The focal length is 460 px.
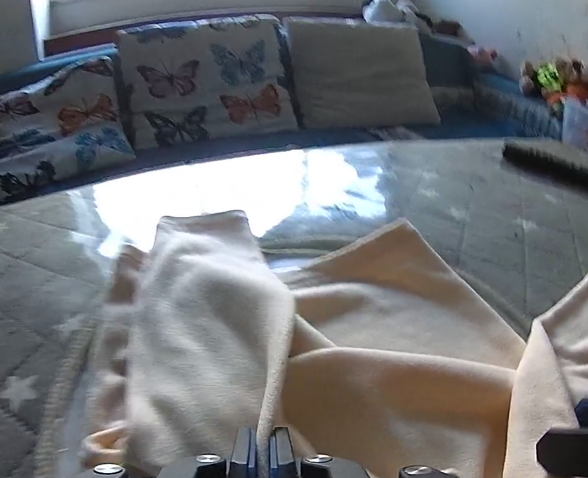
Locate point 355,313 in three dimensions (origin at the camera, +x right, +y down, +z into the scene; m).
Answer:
(0.038, 0.046, 0.283)

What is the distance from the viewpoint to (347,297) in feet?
0.95

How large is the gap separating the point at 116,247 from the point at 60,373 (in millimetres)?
140

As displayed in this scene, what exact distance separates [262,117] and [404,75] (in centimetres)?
64.6

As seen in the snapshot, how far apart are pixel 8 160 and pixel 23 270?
123.8cm

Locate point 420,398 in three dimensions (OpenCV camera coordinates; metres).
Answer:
(0.062, 0.074, 0.205)

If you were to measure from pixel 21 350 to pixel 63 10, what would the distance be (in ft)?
7.68

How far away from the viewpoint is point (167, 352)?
220mm

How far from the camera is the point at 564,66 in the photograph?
62.66 inches

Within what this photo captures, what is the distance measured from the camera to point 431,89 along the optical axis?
193.5 centimetres

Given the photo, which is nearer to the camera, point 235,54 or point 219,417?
point 219,417

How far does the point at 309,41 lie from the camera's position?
5.582 feet

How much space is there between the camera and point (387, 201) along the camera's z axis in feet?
1.40

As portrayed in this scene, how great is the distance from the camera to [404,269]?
12.28 inches

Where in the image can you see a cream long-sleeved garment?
(382,351)

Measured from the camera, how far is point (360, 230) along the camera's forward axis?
1.241 feet

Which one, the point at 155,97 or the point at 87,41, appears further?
the point at 87,41

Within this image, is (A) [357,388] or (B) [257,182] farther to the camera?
(B) [257,182]
